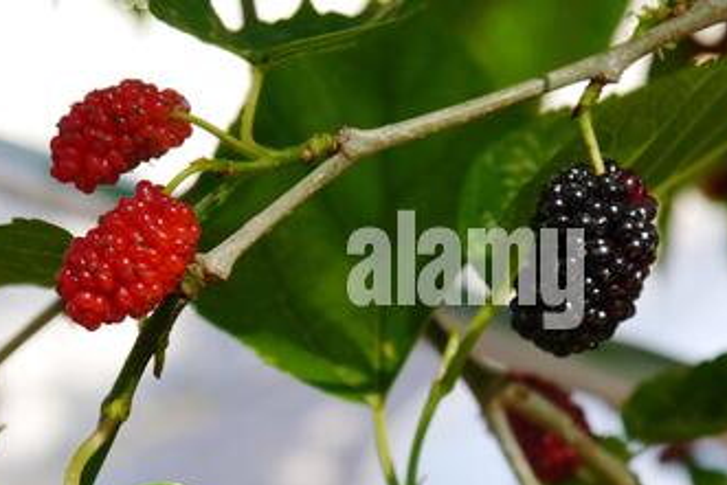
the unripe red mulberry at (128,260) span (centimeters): 1.7
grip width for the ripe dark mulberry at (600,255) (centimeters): 1.3
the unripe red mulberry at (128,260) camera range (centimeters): 28.5
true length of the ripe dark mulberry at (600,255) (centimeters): 2.2
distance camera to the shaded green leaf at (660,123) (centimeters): 33.3
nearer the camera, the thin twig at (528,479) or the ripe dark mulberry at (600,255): ripe dark mulberry
